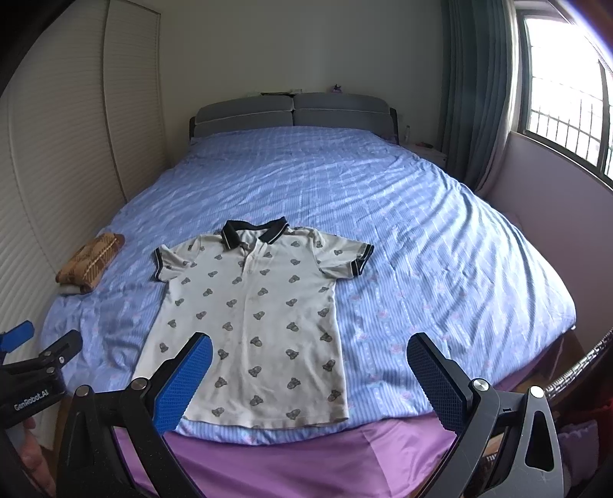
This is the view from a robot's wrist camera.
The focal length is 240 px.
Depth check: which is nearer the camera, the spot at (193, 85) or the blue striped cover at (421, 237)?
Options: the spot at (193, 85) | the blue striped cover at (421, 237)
the blue striped cover at (421, 237)

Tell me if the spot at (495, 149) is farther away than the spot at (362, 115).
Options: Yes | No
No

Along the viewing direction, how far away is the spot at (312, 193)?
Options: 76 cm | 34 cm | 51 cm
76 cm

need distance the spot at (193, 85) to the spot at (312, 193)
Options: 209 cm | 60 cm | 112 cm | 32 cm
209 cm

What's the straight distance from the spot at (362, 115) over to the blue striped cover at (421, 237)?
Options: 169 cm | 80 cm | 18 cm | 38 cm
169 cm

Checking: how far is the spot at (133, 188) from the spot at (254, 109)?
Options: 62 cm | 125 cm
125 cm

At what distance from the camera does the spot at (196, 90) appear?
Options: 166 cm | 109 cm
166 cm

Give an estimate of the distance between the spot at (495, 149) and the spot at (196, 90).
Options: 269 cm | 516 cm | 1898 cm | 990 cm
269 cm

